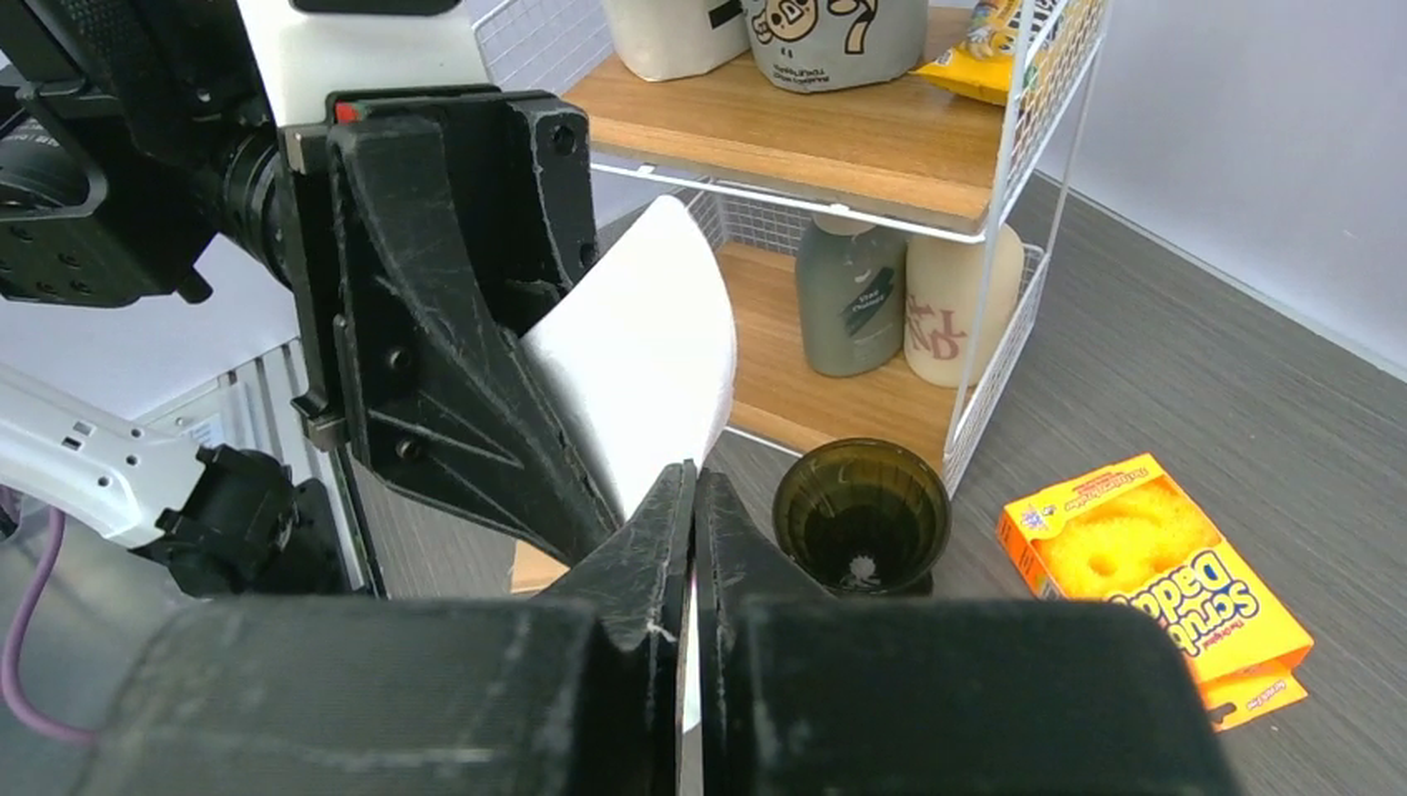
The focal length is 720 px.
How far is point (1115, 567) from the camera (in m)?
0.42
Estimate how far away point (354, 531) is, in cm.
60.5
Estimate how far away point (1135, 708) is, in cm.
3.1
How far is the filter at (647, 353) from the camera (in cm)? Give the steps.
Real size ≈ 4.5 cm
Opposite edges: (599, 262), (703, 458)
Apparent size = √((703 - 599)² + (458 - 262)²) = 222 px
Distance from the camera = focal length · real size / apparent size = 720 · 4.5 / 222 = 14.6 cm
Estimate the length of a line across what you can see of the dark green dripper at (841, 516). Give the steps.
Real size ≈ 10.5 cm
Opposite edges: (774, 516), (949, 516)
Apparent size = 949 - 774 = 175 px
